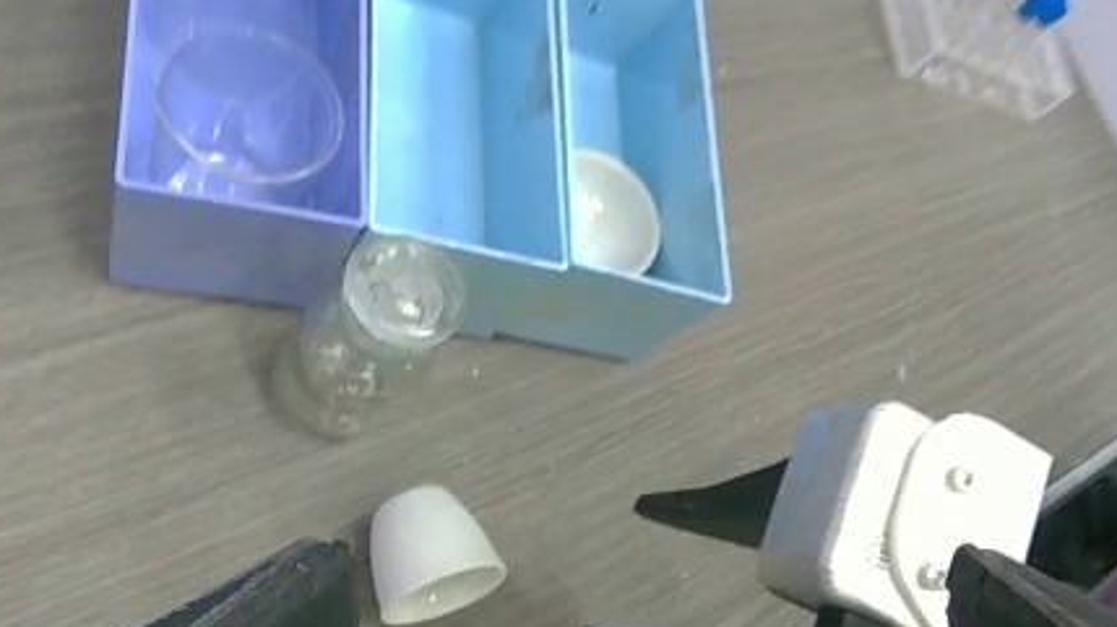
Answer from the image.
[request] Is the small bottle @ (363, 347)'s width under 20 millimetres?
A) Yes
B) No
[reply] B
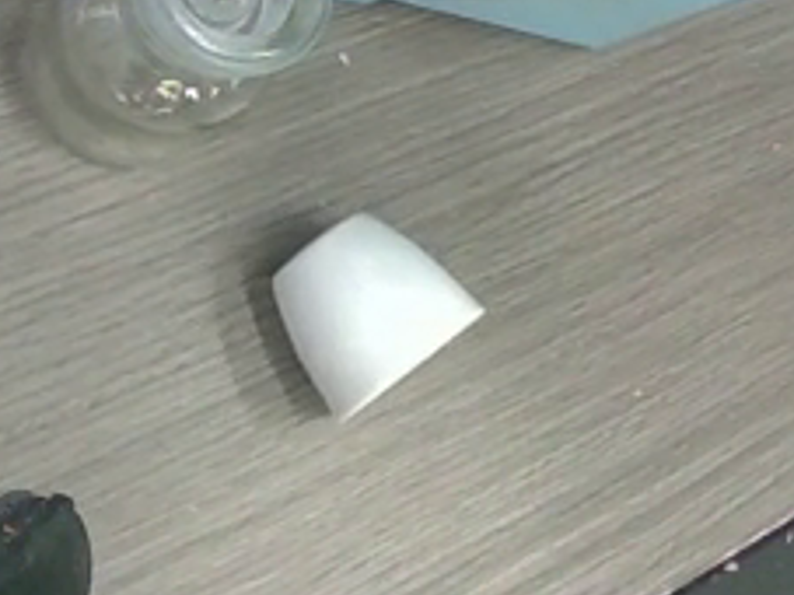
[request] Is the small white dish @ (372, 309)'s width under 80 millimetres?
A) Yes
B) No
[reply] A
